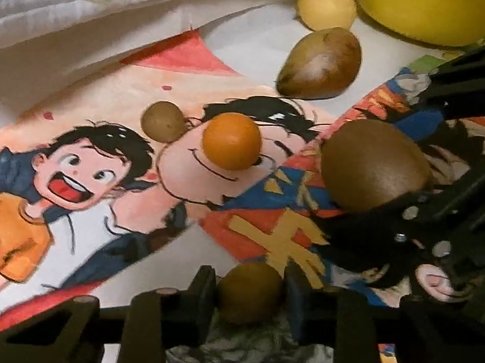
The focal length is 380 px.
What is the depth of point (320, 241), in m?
0.190
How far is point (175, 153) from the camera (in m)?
0.237
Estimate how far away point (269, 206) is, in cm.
20.5
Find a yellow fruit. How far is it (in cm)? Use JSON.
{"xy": [327, 6], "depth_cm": 35.5}
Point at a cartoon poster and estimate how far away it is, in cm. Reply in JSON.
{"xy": [5, 238], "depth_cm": 17.9}
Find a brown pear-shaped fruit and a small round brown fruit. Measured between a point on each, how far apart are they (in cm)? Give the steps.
Brown pear-shaped fruit: pixel (319, 64), depth ~ 26.0 cm
Small round brown fruit: pixel (250, 292), depth ~ 14.5 cm
Offset across the image ~ 13.8 cm
Depth offset = 26.0 - 14.5 = 11.5 cm
Straight-line distance = sqrt(offset across the image**2 + depth offset**2) = sqrt(13.8**2 + 11.5**2) = 18.0 cm
